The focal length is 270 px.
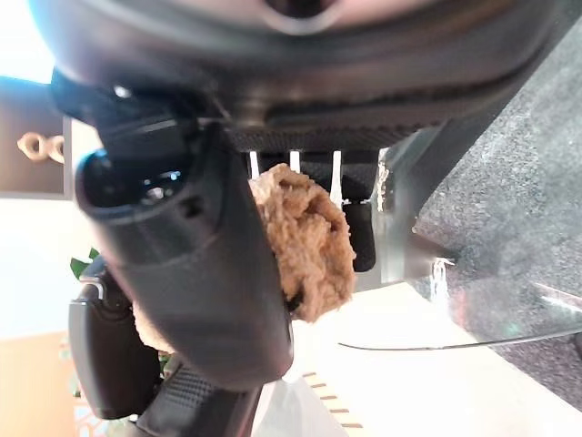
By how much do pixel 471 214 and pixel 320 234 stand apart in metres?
0.604

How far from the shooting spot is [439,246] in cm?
63.3

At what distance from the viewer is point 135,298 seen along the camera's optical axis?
0.062 m

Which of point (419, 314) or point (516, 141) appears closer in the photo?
point (516, 141)

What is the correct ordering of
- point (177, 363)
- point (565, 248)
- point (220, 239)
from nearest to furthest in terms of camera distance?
1. point (220, 239)
2. point (177, 363)
3. point (565, 248)

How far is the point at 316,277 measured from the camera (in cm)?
9.4

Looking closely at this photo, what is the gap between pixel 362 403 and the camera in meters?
0.859

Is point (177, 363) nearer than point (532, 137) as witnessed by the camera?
Yes

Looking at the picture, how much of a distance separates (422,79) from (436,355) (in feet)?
2.480

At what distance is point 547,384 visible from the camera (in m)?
0.466

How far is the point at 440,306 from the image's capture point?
2.064 feet

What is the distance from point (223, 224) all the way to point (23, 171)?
1.597 meters

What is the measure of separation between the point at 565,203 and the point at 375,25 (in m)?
0.602

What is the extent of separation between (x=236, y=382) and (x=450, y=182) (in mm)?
667

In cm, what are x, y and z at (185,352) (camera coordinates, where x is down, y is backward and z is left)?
(3.4, -7.5, 2.8)

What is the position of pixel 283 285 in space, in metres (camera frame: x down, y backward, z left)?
(0.019, -0.090, 0.002)

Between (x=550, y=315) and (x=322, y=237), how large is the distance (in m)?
0.582

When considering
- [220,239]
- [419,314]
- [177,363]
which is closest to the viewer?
[220,239]

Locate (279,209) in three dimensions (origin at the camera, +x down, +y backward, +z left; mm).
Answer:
(-6, -95, 3)

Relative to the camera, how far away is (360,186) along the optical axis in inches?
5.43

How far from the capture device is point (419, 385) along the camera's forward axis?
0.685 meters

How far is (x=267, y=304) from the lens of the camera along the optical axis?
78mm
